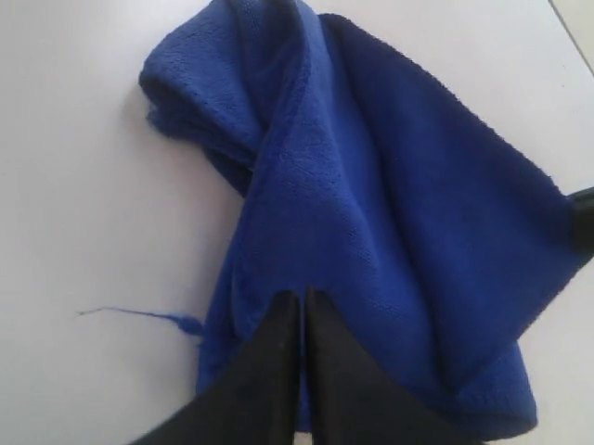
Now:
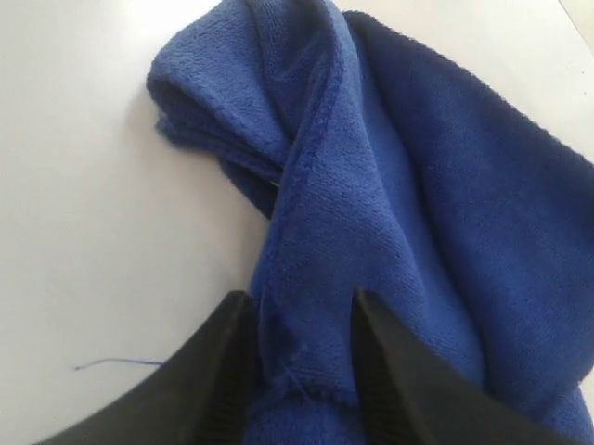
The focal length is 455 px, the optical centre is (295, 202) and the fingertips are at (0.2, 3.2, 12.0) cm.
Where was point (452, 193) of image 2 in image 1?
[410, 179]
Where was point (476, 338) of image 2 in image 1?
[425, 306]
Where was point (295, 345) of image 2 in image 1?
[262, 305]
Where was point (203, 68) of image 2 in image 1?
[189, 66]
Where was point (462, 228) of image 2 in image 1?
[417, 209]
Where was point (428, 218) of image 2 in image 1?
[389, 201]
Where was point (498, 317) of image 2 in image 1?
[445, 289]
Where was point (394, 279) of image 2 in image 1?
[351, 253]
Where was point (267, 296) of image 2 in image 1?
[238, 263]
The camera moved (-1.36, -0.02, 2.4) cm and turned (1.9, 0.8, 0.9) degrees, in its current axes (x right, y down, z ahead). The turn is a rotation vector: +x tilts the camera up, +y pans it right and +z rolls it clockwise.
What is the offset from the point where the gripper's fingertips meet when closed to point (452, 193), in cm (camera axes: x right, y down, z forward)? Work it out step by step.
In image 1: (410, 179)
Lens distortion: small
With the camera's turn undone = (410, 179) rotated by (-1.9, -0.8, -0.9) degrees = (403, 192)
Shift in x = 403 - 452 = -49 px
Pixels from centre = 403 - 295 = 108 px
Depth = (focal length * move right - pixels from centre * move ahead) / shift = (455 * (-1.36) - 108 * 2.4) / (-49) = (-618.8 - 259.2) / (-49) = -878 / (-49) = 17.9 cm
Right of the camera = (x - centre x) * depth / focal length = (452 - 295) * 17.9 / 455 = 6.2 cm
Down from the camera = (y - centre y) * depth / focal length = (193 - 202) * 17.9 / 455 = -0.4 cm
From the fingertips = (right, down, depth) - fingertips = (6.2, -0.4, 17.9) - (0.2, 3.2, 12.0) = (6.0, -3.6, 5.9) cm
Between the fingers? no
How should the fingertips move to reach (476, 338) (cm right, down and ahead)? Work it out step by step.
In image 1: (425, 306)
Lens distortion: small
With the camera's turn undone = (425, 306) rotated by (-1.9, -0.8, -0.9) degrees = (421, 320)
Shift in x = 421 - 476 = -55 px
Pixels from centre = 421 - 295 = 126 px
Depth = (focal length * move right - pixels from centre * move ahead) / shift = (455 * (-1.36) - 126 * 2.4) / (-55) = (-618.8 - 302.4) / (-55) = -921.2 / (-55) = 16.7 cm
Right of the camera = (x - centre x) * depth / focal length = (476 - 295) * 16.7 / 455 = 6.6 cm
Down from the camera = (y - centre y) * depth / focal length = (338 - 202) * 16.7 / 455 = 5.0 cm
From the fingertips = (right, down, depth) - fingertips = (6.6, 5.0, 16.7) - (0.2, 3.2, 12.0) = (6.4, 1.8, 4.7) cm
Between the fingers? no
